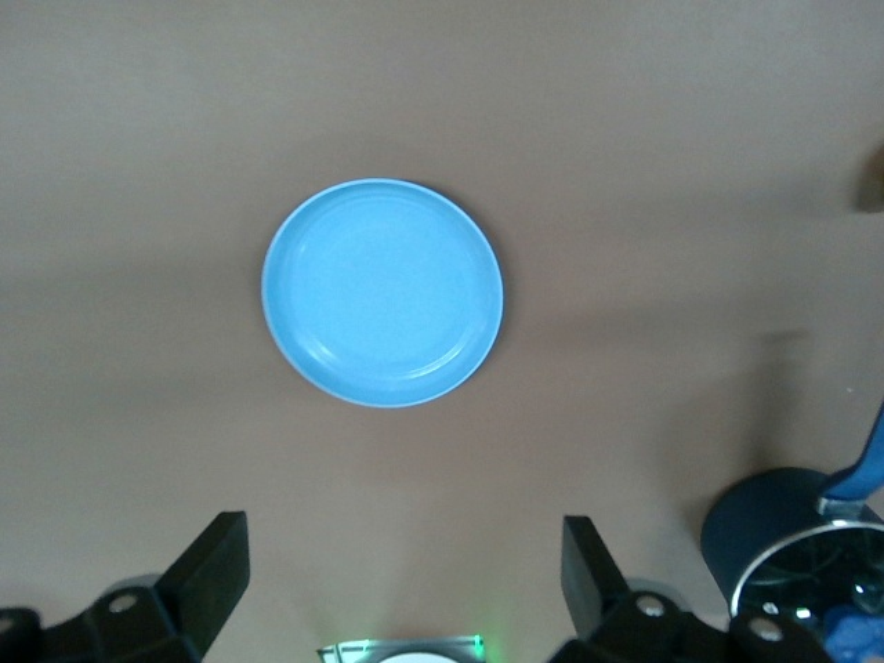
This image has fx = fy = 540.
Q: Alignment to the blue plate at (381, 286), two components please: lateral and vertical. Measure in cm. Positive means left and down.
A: [4.0, -6.5]
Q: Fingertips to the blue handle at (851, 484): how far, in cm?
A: 44.3
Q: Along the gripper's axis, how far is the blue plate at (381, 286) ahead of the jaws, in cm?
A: 30.2
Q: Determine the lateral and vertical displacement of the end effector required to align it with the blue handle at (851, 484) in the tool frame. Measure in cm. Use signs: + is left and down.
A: [-34.7, 9.5]
